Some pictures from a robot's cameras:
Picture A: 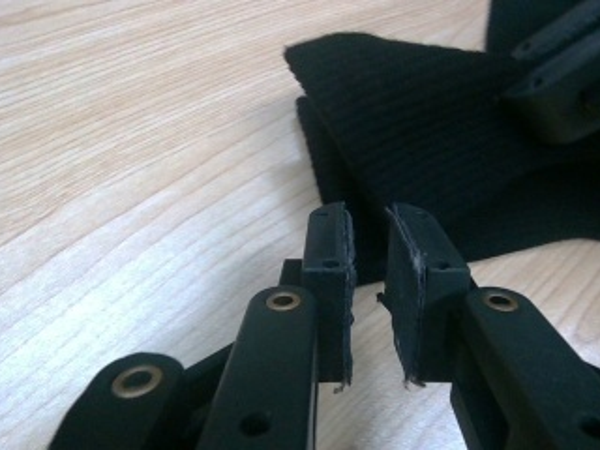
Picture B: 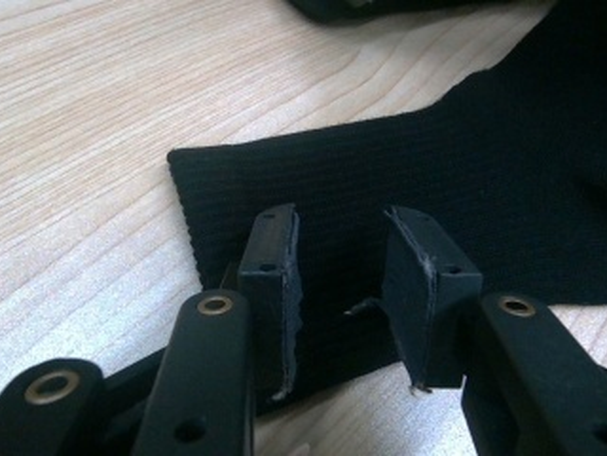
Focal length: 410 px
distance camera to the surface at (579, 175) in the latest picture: 13 centimetres
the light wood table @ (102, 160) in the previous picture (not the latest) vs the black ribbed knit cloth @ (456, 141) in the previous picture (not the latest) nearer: the black ribbed knit cloth
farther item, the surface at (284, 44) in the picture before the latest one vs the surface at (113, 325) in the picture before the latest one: the surface at (284, 44) in the picture before the latest one
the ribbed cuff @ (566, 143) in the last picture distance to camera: 14 centimetres
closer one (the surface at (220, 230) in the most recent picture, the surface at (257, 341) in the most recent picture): the surface at (257, 341) in the most recent picture
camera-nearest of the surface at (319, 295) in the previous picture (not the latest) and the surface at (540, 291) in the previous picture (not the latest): the surface at (319, 295) in the previous picture (not the latest)
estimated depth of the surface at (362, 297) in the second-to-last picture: 12 centimetres
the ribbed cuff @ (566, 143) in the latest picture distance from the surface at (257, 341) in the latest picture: 13 centimetres
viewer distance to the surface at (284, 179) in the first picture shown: 15 centimetres
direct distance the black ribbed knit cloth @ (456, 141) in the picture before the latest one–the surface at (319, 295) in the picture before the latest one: 8 centimetres
